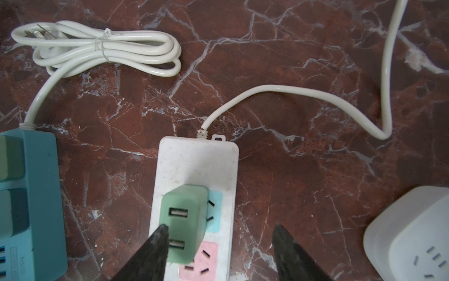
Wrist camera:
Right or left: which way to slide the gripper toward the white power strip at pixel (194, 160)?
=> Left
